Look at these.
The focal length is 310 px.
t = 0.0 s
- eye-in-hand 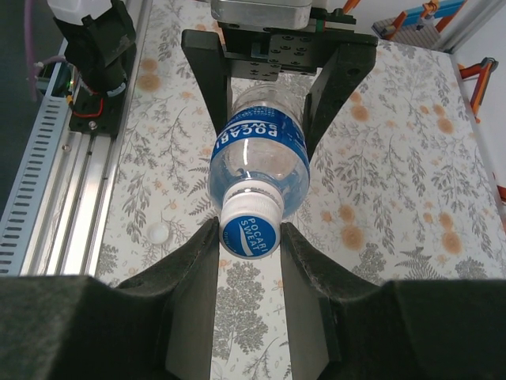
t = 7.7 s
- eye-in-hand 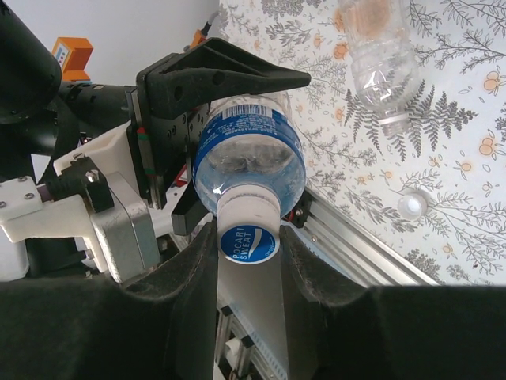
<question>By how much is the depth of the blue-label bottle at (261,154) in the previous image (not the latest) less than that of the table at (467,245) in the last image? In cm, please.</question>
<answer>16.2 cm</answer>
